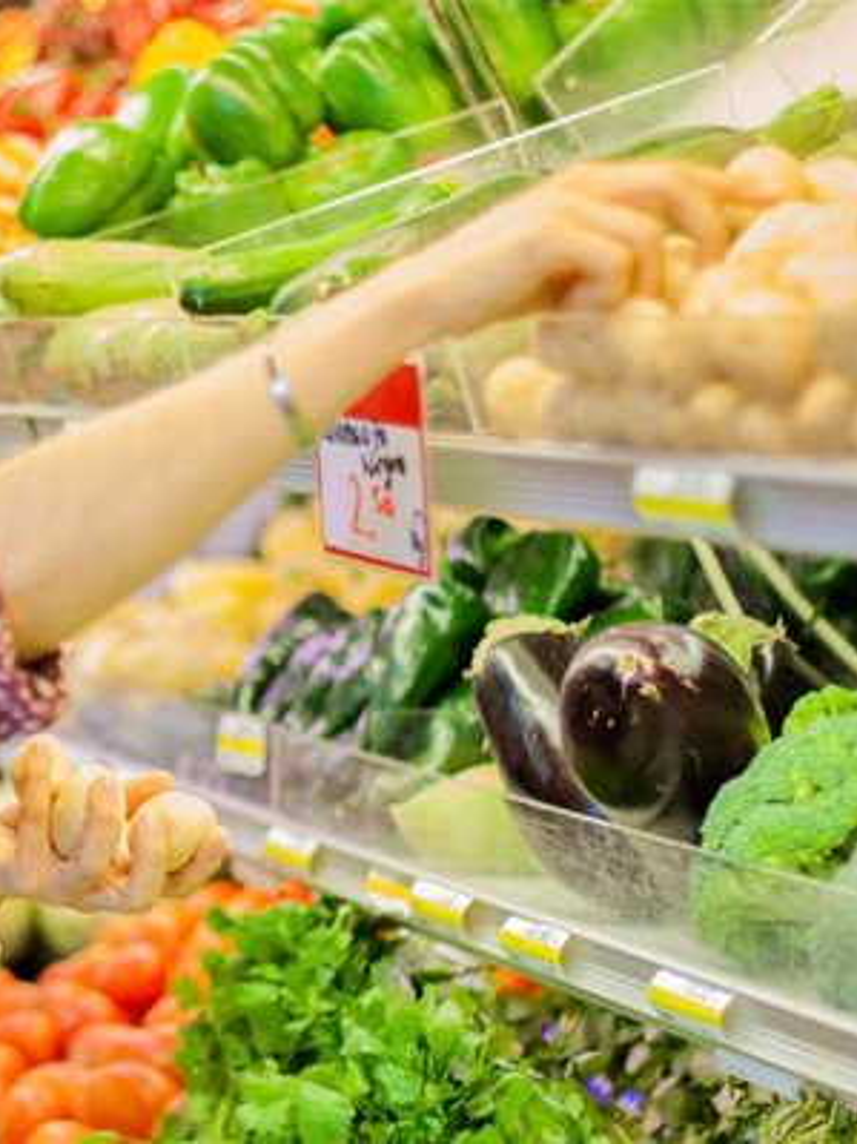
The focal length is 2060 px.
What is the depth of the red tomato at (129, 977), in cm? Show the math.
Opposite edges: (104, 951), (162, 995)
Real size ≈ 9.6 cm
Size in pixels = √((162 - 104)² + (995 - 951)²) = 73 px
Depth = focal length × real size / size in pixels = 2060 × 9.6 / 73 = 270.9 cm
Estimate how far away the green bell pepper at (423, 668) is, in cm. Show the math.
Opposite edges: (455, 581), (376, 751)
Real size ≈ 20.2 cm
Size in pixels = √((455 - 376)² + (751 - 581)²) = 187 px
Depth = focal length × real size / size in pixels = 2060 × 20.2 / 187 = 222.5 cm
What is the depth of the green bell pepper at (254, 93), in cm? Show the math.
Opposite edges: (185, 102), (321, 101)
Real size ≈ 16.9 cm
Size in pixels = √((321 - 185)² + (102 - 101)²) = 136 px
Depth = focal length × real size / size in pixels = 2060 × 16.9 / 136 = 256.0 cm
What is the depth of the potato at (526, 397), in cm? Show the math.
Opposite edges: (522, 355), (522, 439)
Real size ≈ 5.3 cm
Size in pixels = 439 - 355 = 84 px
Depth = focal length × real size / size in pixels = 2060 × 5.3 / 84 = 130.0 cm
